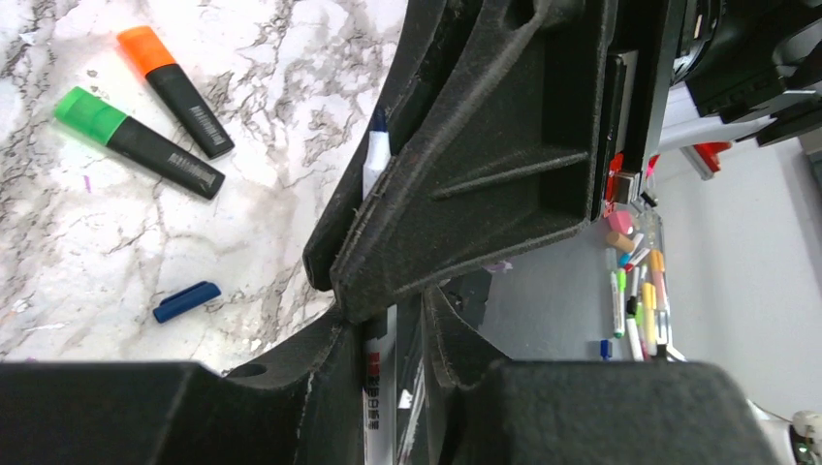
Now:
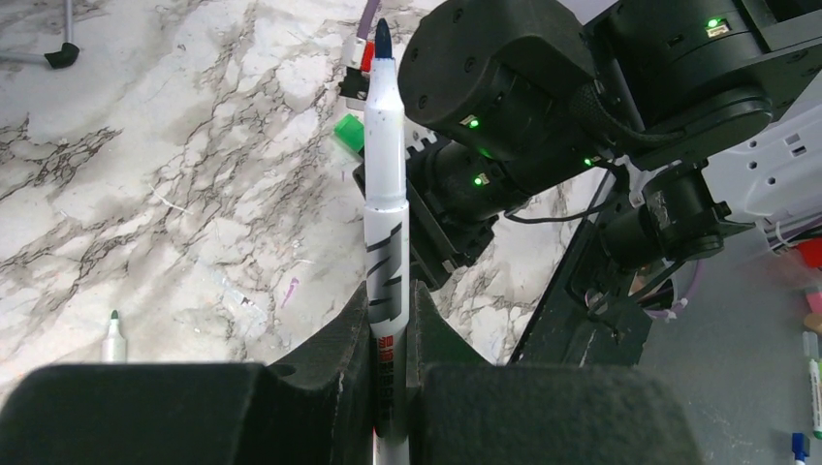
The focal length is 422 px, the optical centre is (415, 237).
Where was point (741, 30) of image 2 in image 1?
moved
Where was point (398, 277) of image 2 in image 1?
moved
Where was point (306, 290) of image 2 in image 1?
hidden
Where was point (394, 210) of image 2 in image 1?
moved
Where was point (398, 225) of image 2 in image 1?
moved
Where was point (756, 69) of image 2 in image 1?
moved
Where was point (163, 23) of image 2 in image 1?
out of view
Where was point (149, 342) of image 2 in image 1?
out of view
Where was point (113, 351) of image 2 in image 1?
out of view
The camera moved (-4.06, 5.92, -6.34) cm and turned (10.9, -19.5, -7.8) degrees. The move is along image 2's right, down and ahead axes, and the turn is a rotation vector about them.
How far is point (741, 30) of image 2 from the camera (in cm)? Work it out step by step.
In image 1: it moved, so can't triangulate
Depth by eye ≈ 16.8 cm
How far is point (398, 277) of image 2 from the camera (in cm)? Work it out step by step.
In image 1: it moved, so can't triangulate
Depth by eye ≈ 9.5 cm
